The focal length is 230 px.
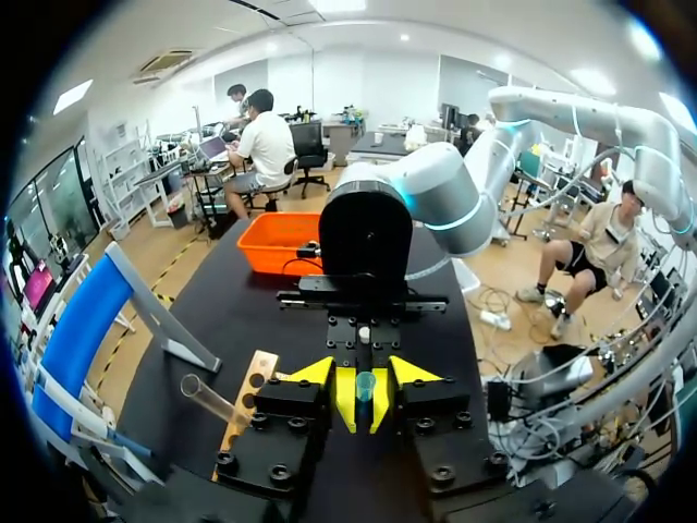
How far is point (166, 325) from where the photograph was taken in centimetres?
24.6

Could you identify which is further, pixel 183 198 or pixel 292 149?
pixel 183 198

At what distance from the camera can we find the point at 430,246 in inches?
24.62

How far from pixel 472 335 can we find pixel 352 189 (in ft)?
1.283

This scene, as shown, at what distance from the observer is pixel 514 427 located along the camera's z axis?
72.3 centimetres

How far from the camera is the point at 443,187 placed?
9.64 inches

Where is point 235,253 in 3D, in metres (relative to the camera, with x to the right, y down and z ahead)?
(-0.350, -0.055, 0.584)

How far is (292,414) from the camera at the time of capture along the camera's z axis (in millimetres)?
71

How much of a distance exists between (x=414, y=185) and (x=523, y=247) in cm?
246.2

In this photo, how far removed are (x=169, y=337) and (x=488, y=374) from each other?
4.550ft

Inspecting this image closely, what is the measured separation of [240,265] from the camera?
1.793 ft

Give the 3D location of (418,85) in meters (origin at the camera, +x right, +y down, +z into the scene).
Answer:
(1.192, -3.825, 3.461)

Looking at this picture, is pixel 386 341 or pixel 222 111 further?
pixel 222 111

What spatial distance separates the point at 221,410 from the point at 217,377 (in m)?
0.216

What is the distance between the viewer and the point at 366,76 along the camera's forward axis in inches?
134.84

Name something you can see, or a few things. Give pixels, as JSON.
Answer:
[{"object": "clear test tube", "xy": [211, 399]}]

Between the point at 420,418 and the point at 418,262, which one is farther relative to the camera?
the point at 418,262

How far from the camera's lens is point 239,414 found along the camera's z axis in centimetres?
20.1
